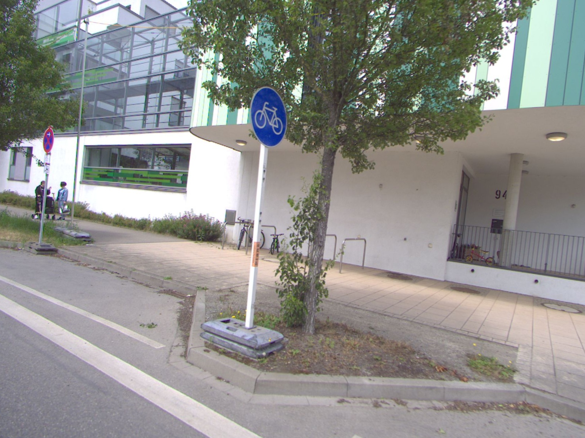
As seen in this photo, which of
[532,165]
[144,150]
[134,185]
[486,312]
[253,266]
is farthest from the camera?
[144,150]

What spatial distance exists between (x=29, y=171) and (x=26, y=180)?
0.71 m

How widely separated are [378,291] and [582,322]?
3.84 metres

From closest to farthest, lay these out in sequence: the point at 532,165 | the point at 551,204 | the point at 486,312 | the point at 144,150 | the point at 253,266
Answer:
the point at 486,312
the point at 253,266
the point at 532,165
the point at 551,204
the point at 144,150

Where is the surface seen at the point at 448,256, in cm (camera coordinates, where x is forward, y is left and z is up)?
(1007, -448, -103)

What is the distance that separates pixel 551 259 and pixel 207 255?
1091 cm

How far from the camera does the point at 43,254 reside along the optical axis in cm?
892

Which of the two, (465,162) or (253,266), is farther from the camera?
(465,162)

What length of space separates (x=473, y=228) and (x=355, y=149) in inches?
375

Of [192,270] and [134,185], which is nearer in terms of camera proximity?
[192,270]

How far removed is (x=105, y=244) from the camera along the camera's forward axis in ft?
35.1

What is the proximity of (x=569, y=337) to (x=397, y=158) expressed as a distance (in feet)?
21.8

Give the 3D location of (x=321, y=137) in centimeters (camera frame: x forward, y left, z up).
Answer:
(504, -41, 109)

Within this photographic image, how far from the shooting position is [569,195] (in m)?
11.1

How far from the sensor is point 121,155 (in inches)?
930

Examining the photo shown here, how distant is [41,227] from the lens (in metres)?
11.0

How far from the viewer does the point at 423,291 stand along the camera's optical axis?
26.7ft

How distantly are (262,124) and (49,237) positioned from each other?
366 inches

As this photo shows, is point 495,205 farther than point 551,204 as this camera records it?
Yes

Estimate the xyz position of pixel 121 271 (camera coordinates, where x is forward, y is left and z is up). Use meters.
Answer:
(7.76, 3.57, -1.06)

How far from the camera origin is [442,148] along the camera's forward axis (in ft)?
15.8

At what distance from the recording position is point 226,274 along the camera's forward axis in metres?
8.09

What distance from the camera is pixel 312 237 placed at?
4284 millimetres
